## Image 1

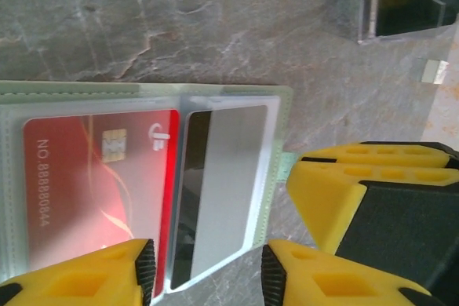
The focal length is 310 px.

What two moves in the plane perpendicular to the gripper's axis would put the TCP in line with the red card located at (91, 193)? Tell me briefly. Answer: About 3.8 cm to the left and 1.3 cm up.
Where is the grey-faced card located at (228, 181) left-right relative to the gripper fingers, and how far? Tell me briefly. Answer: 1.0 cm to the right, approximately.
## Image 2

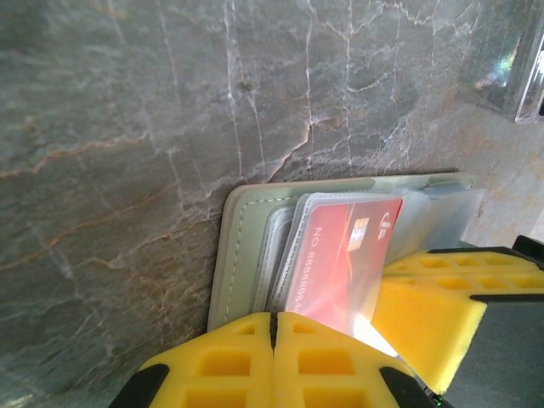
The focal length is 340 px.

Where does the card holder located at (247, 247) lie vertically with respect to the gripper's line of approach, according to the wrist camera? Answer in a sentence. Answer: The card holder located at (247, 247) is 2.7 cm up.
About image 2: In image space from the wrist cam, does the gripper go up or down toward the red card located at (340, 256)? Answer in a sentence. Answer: Nudge it up.
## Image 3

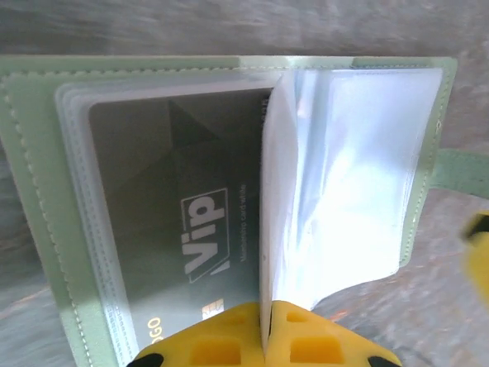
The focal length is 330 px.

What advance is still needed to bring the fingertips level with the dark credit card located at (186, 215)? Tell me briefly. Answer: Roughly 1.3 cm ahead of the tips.
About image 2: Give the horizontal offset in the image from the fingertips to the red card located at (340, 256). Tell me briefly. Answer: 2.1 cm to the right or so.
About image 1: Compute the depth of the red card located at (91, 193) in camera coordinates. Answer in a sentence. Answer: I'd say 9.9 cm.
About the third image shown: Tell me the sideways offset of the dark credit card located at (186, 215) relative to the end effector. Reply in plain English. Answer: Roughly 2.3 cm to the left for the dark credit card located at (186, 215).
